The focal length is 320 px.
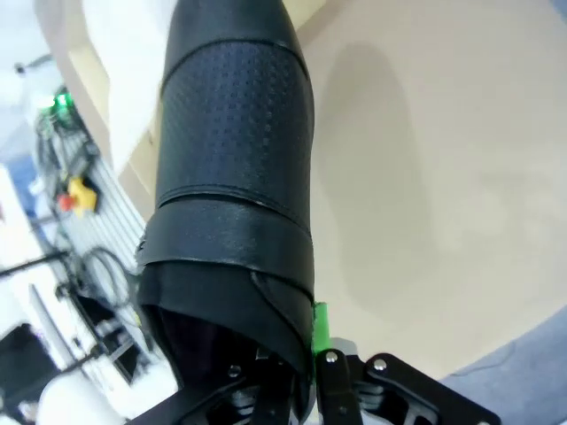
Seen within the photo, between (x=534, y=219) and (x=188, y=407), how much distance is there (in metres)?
0.311

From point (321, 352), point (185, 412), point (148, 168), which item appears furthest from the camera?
point (148, 168)

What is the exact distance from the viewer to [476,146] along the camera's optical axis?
0.806 ft

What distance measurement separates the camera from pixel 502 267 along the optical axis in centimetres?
25.9

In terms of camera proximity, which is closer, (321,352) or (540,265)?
(321,352)

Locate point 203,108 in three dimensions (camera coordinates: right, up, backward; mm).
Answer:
(-24, 39, -103)

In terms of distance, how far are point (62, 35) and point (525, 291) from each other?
942 millimetres

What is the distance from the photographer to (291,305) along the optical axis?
0.307 ft

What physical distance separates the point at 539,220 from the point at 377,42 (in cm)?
22.6

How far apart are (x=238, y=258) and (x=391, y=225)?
0.258 metres

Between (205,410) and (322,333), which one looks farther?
(322,333)

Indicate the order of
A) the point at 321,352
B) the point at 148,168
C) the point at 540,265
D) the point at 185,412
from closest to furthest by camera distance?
the point at 185,412, the point at 321,352, the point at 540,265, the point at 148,168

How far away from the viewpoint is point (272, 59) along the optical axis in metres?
0.105

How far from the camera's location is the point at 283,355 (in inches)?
3.45

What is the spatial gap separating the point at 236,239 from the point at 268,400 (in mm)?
46

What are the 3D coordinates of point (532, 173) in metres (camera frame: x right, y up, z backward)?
(0.232, 0.044, -0.222)

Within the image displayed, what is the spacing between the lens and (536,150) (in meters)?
0.214

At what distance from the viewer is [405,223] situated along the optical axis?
0.303 m

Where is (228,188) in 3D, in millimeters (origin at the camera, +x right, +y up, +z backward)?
(-14, 10, -95)

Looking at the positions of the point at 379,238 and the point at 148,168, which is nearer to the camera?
the point at 379,238

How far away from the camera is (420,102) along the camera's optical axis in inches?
10.27

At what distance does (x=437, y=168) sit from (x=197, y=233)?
0.841 ft

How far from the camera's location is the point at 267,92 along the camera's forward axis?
10.4 cm
